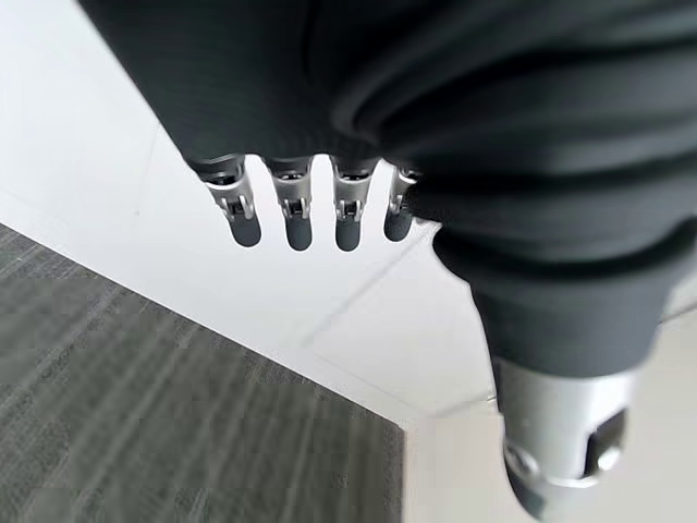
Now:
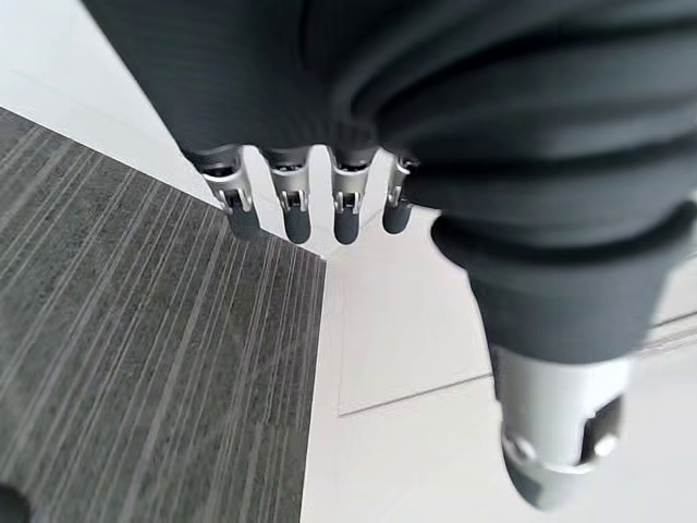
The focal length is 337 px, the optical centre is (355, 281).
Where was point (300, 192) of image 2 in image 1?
moved
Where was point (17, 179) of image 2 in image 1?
[142, 354]
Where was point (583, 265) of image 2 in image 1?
on the gripper
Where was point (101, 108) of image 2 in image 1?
[220, 280]
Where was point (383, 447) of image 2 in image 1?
out of view
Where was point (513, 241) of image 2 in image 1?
on the gripper
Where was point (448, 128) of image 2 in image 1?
on the gripper
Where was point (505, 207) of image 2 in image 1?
on the gripper
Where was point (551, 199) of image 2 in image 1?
on the gripper
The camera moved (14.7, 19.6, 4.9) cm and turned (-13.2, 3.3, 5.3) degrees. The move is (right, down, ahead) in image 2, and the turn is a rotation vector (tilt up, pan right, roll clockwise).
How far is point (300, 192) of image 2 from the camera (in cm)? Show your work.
In image 1: it moved, so can't triangulate
Depth ~ 15.5 cm
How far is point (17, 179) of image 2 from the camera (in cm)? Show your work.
In image 1: (142, 354)
Lens distortion: small
Without the rotation = (142, 354) rotated by (13.2, -3.3, -5.3) degrees = (125, 297)
Shift in y = 297 - 179 = 118 px
Pixels from centre = 297 - 281 = 16 px
Depth = (focal length * move down - pixels from centre * move ahead) / shift = (337 * 19.6 - 16 * 4.9) / 118 = (6605.2 - 78.4) / 118 = 6526.8 / 118 = 55.3 cm
